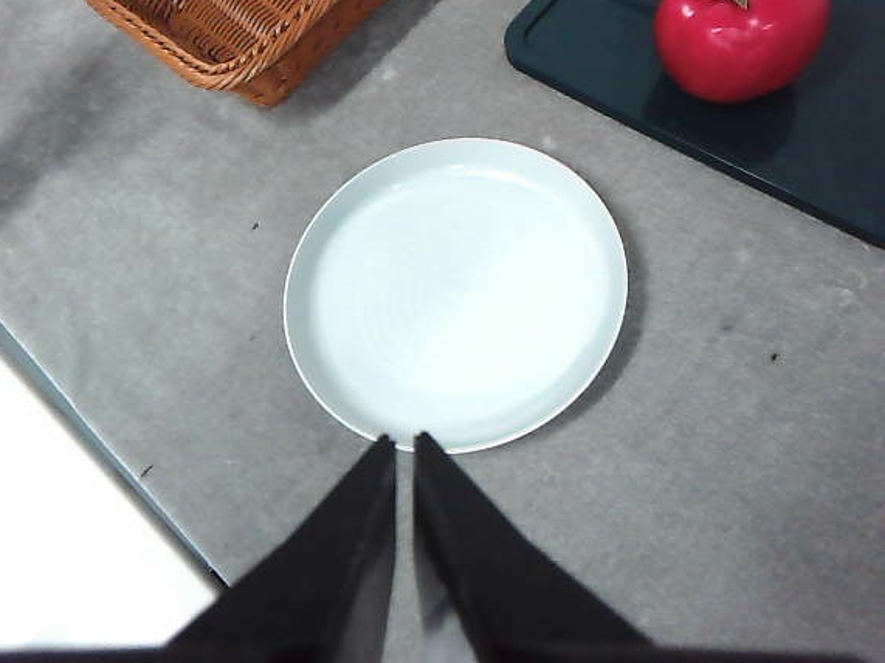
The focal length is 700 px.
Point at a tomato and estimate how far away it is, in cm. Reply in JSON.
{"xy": [741, 25], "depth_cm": 34.5}
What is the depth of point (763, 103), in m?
0.391
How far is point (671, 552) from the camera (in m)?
0.311
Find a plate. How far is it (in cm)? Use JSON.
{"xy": [454, 293], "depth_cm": 38.7}
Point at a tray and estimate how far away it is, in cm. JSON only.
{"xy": [808, 137], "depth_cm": 37.5}
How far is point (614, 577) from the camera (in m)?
0.313
